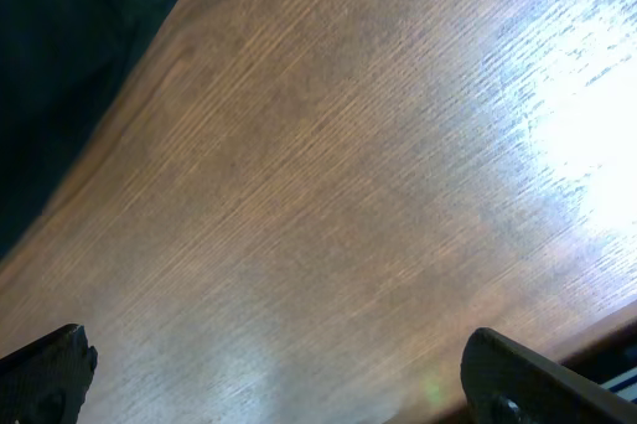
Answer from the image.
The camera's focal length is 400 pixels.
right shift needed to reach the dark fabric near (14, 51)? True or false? False
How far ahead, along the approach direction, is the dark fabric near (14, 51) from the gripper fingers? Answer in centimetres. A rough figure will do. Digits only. 14
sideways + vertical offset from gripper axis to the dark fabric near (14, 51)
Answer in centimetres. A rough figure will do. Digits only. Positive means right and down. (-13, -6)
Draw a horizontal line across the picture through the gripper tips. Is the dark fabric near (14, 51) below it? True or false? False
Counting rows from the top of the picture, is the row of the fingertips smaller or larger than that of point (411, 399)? Smaller
